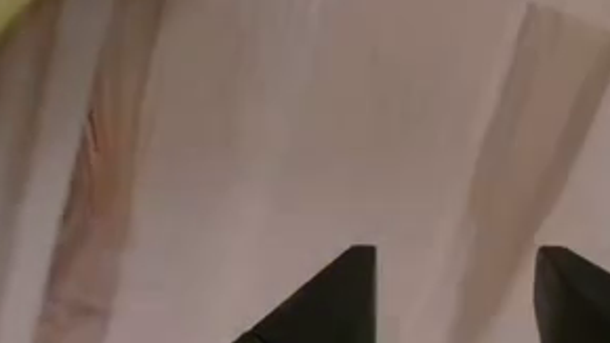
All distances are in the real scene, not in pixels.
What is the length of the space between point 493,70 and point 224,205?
0.07 m

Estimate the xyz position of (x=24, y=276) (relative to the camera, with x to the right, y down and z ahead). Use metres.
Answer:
(-0.063, 0.024, 0.166)

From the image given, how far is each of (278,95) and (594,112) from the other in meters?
0.08

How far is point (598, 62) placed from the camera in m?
0.17

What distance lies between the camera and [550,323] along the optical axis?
93 mm

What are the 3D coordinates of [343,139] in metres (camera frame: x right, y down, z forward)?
(0.010, -0.008, 0.167)

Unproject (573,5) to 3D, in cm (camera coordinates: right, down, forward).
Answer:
(6.9, -4.3, 16.6)

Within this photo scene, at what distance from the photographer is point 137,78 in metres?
0.16

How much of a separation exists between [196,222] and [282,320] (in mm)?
93

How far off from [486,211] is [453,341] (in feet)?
0.12

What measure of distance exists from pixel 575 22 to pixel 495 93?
0.03 meters

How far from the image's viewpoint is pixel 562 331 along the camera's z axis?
88 millimetres

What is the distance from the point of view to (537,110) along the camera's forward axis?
171 mm

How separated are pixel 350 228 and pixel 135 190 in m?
0.05

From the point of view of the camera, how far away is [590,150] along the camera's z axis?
17.6cm

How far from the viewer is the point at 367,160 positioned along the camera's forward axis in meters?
0.17

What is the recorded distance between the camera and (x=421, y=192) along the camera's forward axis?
0.17 metres

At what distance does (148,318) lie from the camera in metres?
0.17
